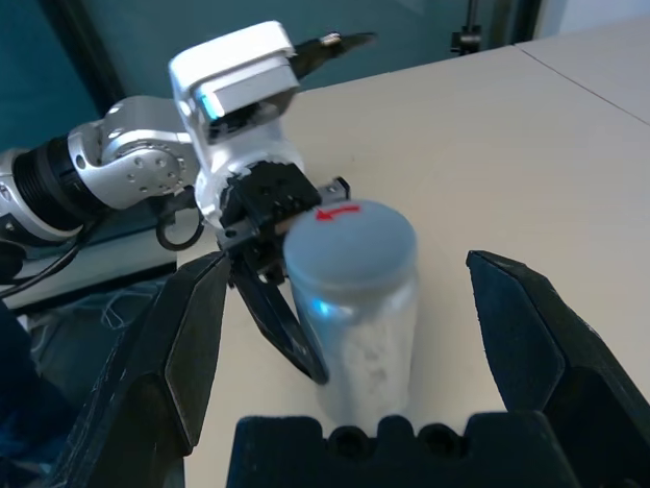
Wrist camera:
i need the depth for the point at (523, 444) approx. 59 mm
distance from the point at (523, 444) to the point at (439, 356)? approx. 283 mm
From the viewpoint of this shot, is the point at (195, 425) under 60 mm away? no
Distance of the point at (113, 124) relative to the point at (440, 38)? approx. 1472 mm
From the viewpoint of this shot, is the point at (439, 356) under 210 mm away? no
